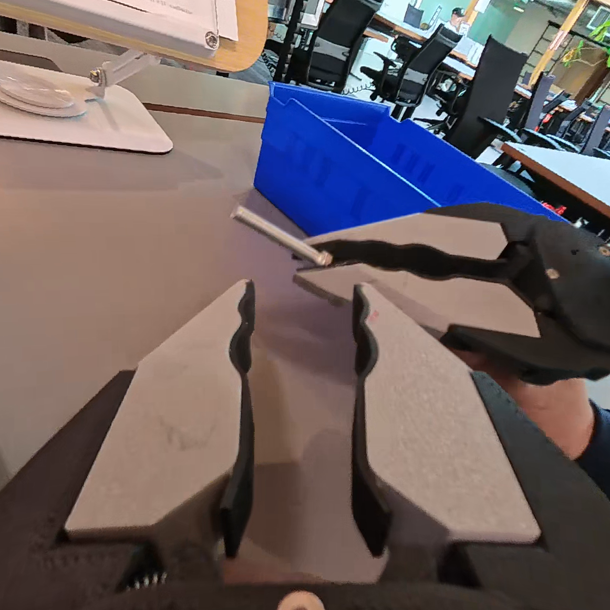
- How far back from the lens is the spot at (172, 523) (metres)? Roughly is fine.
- Close to 0.06m.
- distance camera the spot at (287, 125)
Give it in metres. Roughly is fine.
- Approximately 0.40m.
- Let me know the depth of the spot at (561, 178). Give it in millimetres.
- Close to 1671mm.
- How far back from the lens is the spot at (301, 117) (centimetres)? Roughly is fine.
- I'd say 39cm.
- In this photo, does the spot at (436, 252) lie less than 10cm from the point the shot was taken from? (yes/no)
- No
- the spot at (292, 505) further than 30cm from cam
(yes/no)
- No
